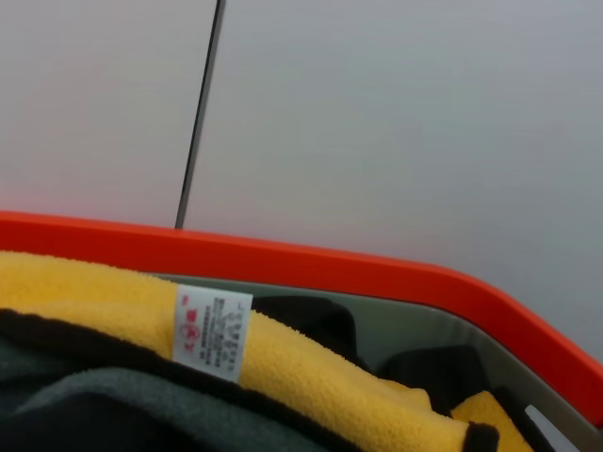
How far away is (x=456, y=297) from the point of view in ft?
1.129

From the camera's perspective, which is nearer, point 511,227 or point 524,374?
point 524,374

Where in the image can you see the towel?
(311, 367)

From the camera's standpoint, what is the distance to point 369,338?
34.8cm

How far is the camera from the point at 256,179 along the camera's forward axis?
1.000ft

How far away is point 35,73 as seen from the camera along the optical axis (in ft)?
0.851

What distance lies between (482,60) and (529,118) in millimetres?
47

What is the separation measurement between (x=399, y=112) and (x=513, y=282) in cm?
14.9

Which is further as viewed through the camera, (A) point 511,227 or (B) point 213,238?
(A) point 511,227

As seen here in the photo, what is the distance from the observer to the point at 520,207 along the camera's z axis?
0.352 metres

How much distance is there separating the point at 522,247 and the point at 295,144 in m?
0.167

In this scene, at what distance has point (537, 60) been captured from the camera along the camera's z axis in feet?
1.028

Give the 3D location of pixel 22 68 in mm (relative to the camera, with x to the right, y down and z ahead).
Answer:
(-121, -71, 257)

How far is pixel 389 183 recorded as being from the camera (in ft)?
1.065

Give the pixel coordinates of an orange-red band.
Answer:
[331, 269]

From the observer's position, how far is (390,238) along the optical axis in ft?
1.119

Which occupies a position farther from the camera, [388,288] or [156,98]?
[388,288]

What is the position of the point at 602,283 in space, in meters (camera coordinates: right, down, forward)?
(0.209, 0.038, 0.394)

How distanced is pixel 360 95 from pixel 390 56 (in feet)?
0.079
